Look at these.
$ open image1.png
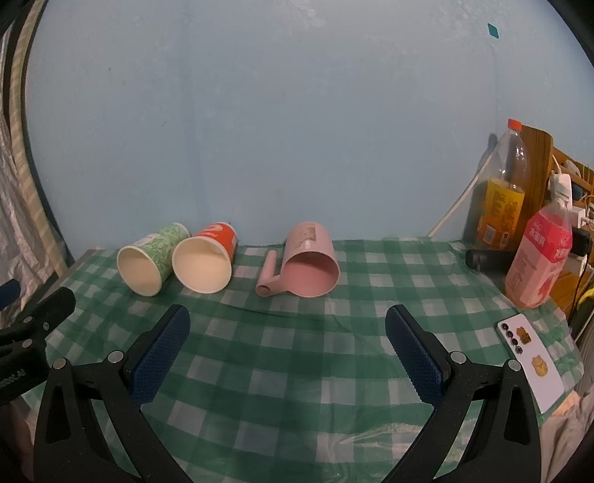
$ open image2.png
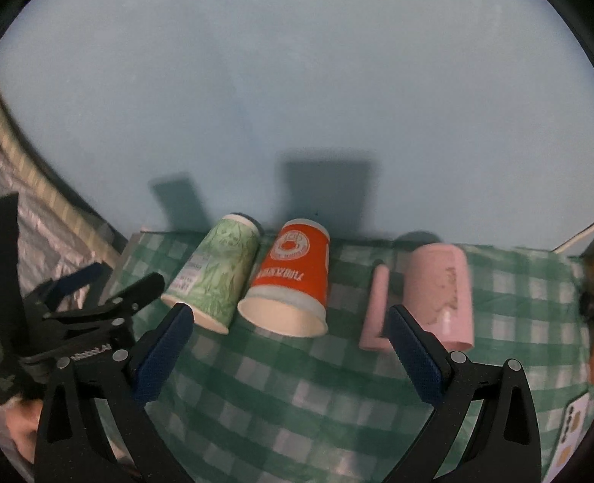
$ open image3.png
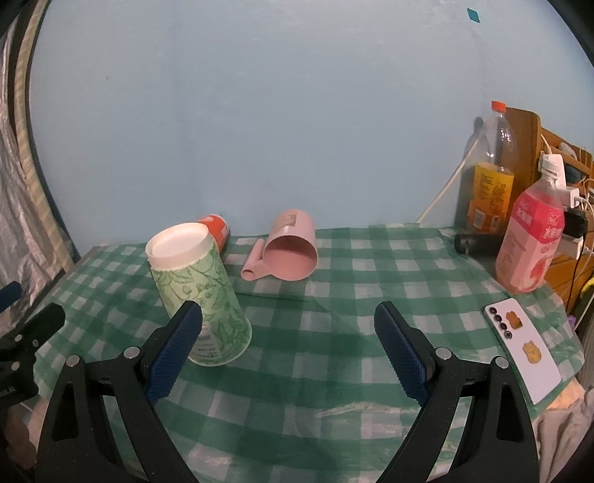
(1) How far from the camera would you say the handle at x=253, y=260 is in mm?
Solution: about 344mm
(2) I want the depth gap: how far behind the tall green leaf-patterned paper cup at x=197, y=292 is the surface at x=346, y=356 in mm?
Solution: about 42mm
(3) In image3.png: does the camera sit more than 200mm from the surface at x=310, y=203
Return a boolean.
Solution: true
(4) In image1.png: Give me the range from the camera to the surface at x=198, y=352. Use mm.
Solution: about 229mm
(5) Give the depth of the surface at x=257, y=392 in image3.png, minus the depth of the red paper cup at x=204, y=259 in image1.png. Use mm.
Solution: -182mm
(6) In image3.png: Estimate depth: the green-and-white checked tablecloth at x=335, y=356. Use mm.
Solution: about 217mm
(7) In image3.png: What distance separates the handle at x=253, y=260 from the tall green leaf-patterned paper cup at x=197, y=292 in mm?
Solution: about 170mm
